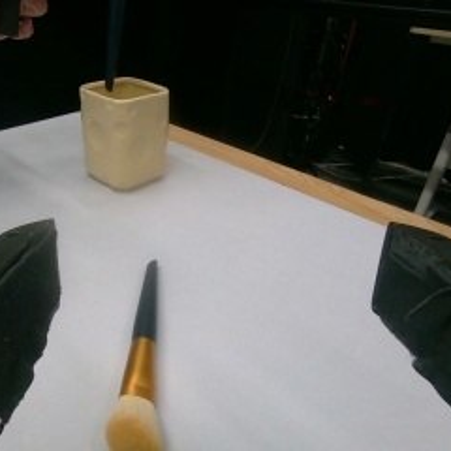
If a lamp at the camera lit two equally pale objects, which would get less light, the makeup brush seen at (134, 425) or the cup seen at (124, 113)?
Answer: the cup
Tapping the cup seen at (124, 113) on its left edge sends it which way, toward the centre or away from the centre of the image?
Answer: toward the centre
In a depth visualization where nearer surfaces are drawn brighter, which would appear brighter, the makeup brush seen at (134, 425) or the cup seen at (124, 113)?
Answer: the makeup brush
Suppose the right side of the image were blacked out. Would the cup seen at (124, 113) be hidden?
Answer: no
